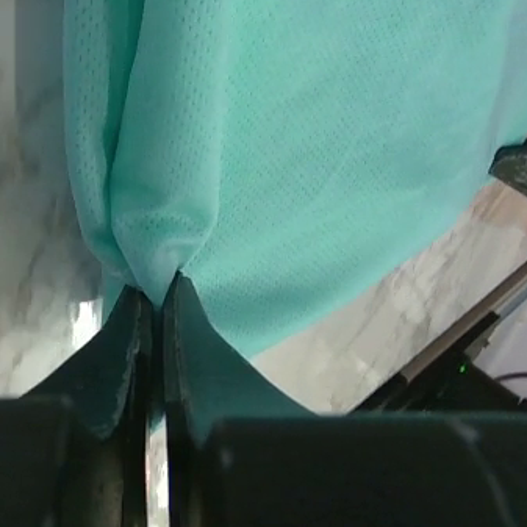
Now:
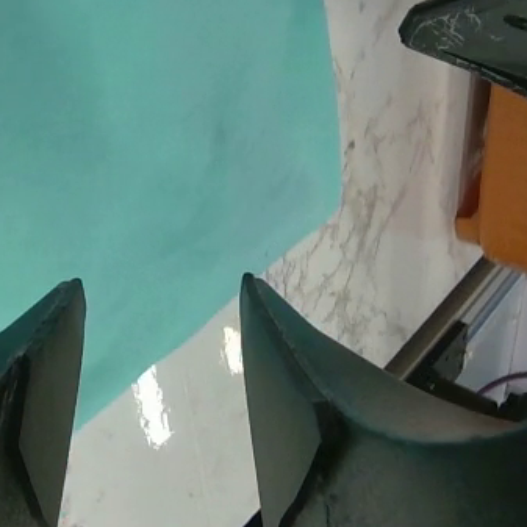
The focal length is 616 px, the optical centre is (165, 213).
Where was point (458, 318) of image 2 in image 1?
[493, 309]
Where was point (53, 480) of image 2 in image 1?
on the gripper
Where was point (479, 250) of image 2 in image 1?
out of view
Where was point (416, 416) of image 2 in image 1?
on the gripper
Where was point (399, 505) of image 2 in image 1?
on the gripper
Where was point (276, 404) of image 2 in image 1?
on the gripper
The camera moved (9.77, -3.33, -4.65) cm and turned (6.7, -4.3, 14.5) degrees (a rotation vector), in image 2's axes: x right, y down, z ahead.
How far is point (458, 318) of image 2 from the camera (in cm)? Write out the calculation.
Same point in image 1: (493, 309)
Lens distortion: small
With the camera's turn undone = (493, 309) rotated by (-6.7, 4.3, -14.5) degrees = (585, 292)
Disparity in x = 585 − 458 = 127 px
Pixels from centre = 585 − 165 = 420 px
Depth = (focal length × move right − pixels from centre × move ahead) ÷ disparity = (616 × 9.77 − 420 × (-4.65)) ÷ 127 = (6018.32 − (-1953)) ÷ 127 = 7971.32 ÷ 127 = 62.8 cm
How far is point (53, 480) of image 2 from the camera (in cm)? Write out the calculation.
Same point in image 1: it moves with the camera, so can't triangulate
Estimated depth ≈ 11.1 cm
